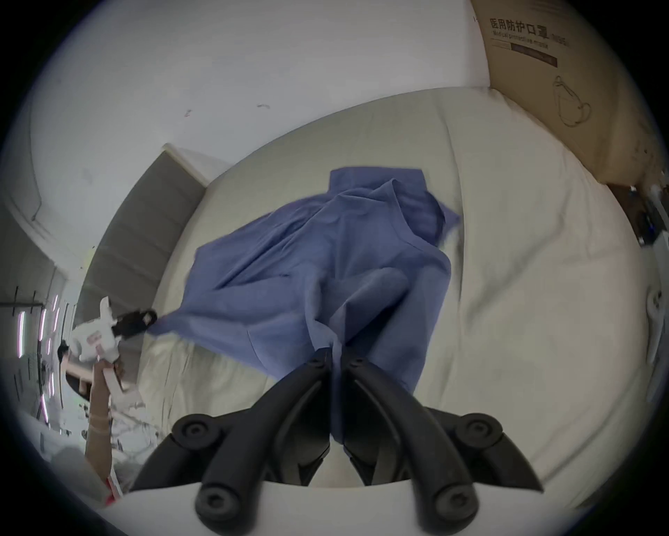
the surface at column 332, row 131 vs the surface at column 187, row 360 nearer	surface at column 187, row 360
the surface at column 482, row 371 z-depth (meters)	0.149
distance from the surface at column 332, row 131 to the surface at column 482, row 371 (meters)	0.677
Euclidean the surface at column 206, row 130–the surface at column 496, row 313 (meters)	1.196
